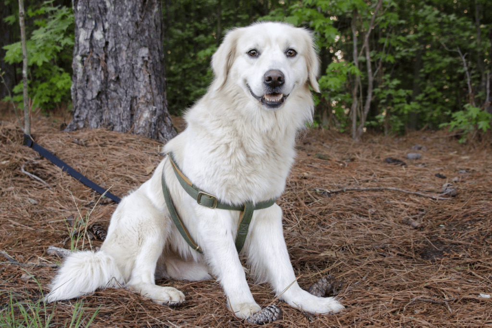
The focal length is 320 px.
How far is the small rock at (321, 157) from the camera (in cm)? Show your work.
Opposite edges: (314, 155), (330, 157)
Real size ~ 21.1 cm
Size in pixels = sqrt((330 - 314)**2 + (157 - 155)**2) = 16 px
Distance = focal length * real size / size in pixels = 320 * 21.1 / 16 = 422.0 cm
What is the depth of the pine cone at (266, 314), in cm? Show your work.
Opposite edges: (245, 320), (282, 310)
Real size ~ 18.6 cm
Size in pixels = sqrt((282 - 245)**2 + (320 - 310)**2) = 38 px
Distance = focal length * real size / size in pixels = 320 * 18.6 / 38 = 156.6 cm
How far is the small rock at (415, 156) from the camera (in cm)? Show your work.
Opposite edges: (406, 156), (421, 156)
Real size ~ 21.3 cm
Size in pixels = 421 - 406 = 15 px
Distance = focal length * real size / size in pixels = 320 * 21.3 / 15 = 454.4 cm
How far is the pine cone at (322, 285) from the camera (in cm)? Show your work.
Opposite edges: (310, 293), (334, 276)
Real size ~ 17.1 cm
Size in pixels = sqrt((334 - 310)**2 + (293 - 276)**2) = 29 px
Distance = focal length * real size / size in pixels = 320 * 17.1 / 29 = 188.7 cm
